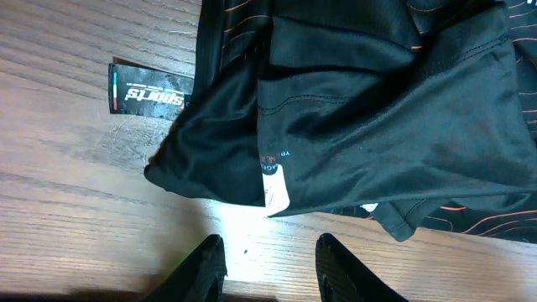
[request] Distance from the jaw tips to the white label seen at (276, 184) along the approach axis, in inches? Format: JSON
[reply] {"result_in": 3.2}
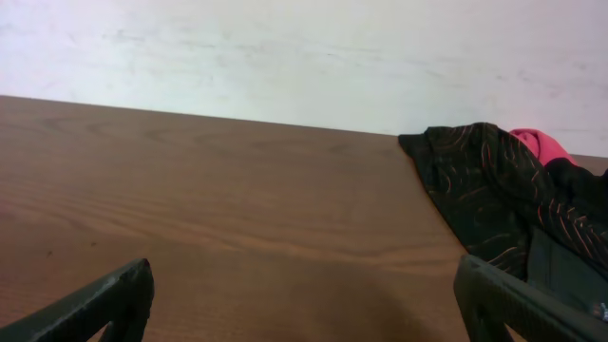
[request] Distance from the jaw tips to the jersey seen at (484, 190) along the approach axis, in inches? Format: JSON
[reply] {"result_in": 12.0}
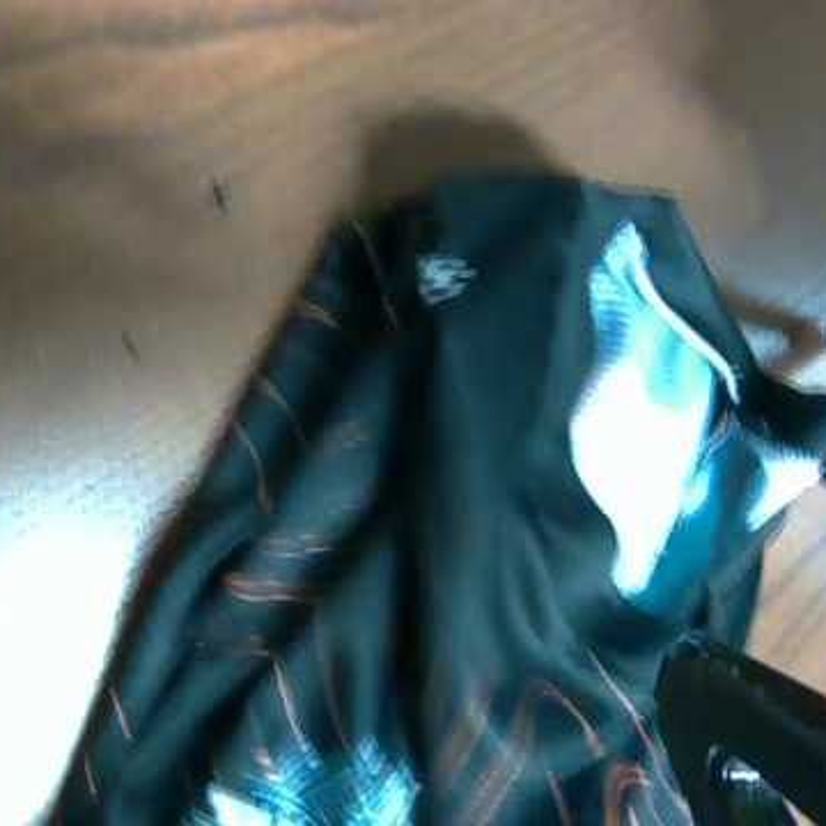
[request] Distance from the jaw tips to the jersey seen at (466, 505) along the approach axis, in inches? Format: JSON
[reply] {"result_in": 2.1}
